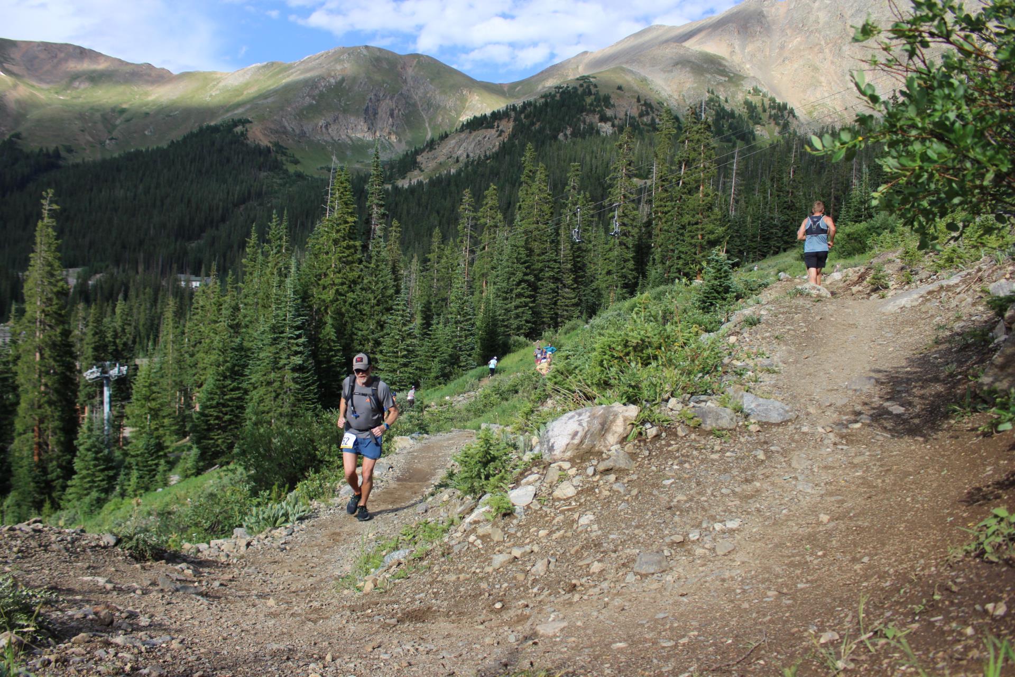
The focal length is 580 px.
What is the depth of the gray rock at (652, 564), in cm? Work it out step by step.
Edges: (634, 564), (668, 564)
True size ≈ 28.6 cm
Apparent size = 668 - 634 = 34 px
Distance from the camera = focal length · true size / apparent size = 580 · 28.6 / 34 = 487.9 cm
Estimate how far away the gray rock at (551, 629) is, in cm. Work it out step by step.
Edges: (535, 630), (567, 625)
True size ≈ 23.5 cm
Apparent size = √((567 - 535)² + (630 - 625)²) = 32 px
Distance from the camera = focal length · true size / apparent size = 580 · 23.5 / 32 = 425.9 cm
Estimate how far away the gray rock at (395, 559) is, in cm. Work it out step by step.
Edges: (382, 564), (412, 551)
True size ≈ 37.0 cm
Apparent size = √((412 - 382)² + (564 - 551)²) = 33 px
Distance from the camera = focal length · true size / apparent size = 580 · 37.0 / 33 = 650.3 cm
